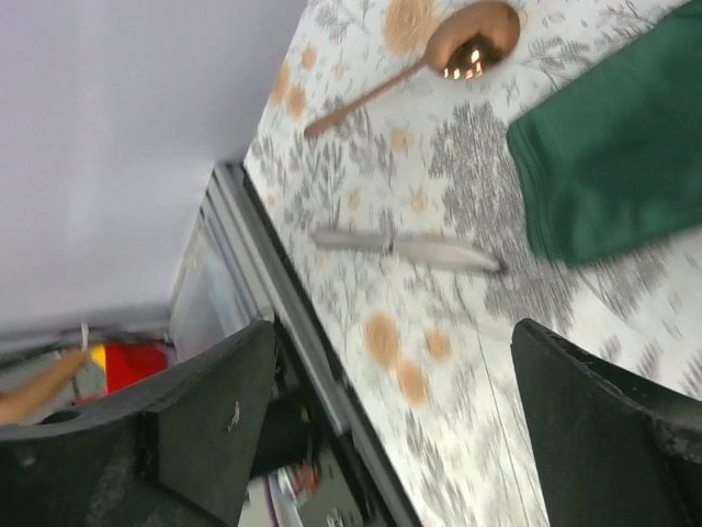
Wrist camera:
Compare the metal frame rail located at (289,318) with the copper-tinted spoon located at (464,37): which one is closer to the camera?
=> the copper-tinted spoon
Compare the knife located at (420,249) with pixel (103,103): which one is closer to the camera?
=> the knife located at (420,249)
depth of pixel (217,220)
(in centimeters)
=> 56.5 centimeters
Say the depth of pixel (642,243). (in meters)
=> 0.182 meters
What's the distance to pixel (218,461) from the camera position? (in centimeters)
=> 10.4 centimeters
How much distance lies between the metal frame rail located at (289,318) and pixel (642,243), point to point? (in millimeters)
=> 325 millimeters
